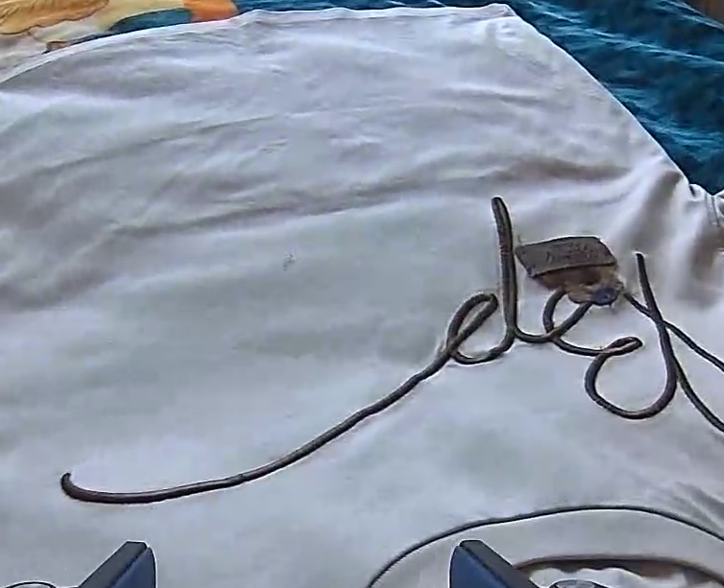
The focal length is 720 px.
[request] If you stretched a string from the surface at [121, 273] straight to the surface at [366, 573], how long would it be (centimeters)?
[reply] 19.7
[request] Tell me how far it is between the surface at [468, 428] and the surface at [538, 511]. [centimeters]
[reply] 4.6
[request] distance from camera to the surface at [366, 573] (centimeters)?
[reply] 18.3
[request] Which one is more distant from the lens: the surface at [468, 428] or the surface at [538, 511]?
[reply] surface at [468, 428]
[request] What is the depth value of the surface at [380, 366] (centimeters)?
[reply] 27.6
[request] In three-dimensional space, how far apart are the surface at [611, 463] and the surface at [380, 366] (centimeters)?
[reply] 9.7
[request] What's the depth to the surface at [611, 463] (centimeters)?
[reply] 22.0
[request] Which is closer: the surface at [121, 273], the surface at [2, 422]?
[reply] surface at [2, 422]
